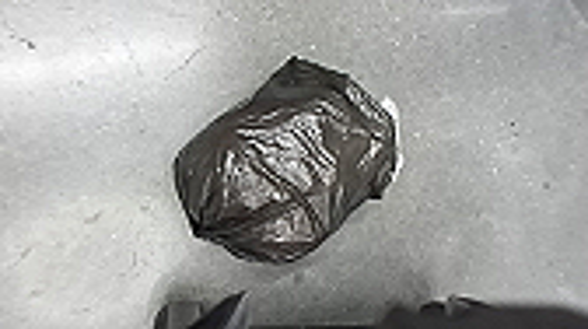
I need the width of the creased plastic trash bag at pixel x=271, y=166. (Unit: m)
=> My estimate is 0.232 m.
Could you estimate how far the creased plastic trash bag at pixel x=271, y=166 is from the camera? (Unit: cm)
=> Roughly 42.4 cm from the viewpoint.
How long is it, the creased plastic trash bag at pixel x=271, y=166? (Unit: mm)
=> It's about 328 mm long.
